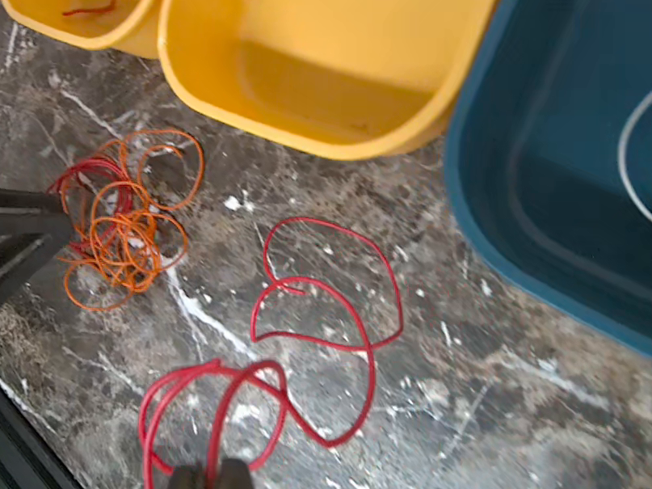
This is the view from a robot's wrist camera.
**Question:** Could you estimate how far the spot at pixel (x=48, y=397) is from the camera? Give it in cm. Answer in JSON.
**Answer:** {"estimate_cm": 38.8}

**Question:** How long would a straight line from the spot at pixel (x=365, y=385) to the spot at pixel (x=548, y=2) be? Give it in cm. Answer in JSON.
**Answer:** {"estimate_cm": 18.4}

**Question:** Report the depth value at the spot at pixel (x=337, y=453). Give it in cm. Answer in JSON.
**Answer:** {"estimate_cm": 30.2}

